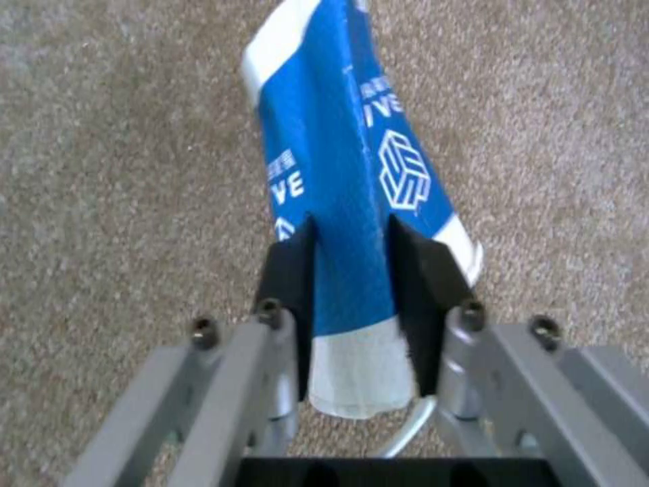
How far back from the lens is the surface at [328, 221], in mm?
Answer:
about 121 mm
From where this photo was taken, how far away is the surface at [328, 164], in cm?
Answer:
about 12.1 cm
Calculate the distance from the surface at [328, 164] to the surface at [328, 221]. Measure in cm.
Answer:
about 1.6 cm
